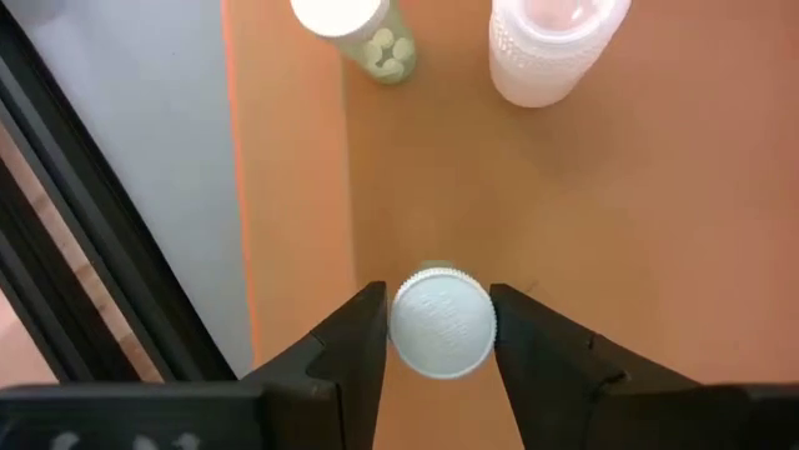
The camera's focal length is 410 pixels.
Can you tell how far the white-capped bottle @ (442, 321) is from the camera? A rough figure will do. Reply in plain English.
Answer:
The depth of the white-capped bottle @ (442, 321) is 9cm.
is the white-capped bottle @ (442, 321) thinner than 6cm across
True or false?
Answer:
True.
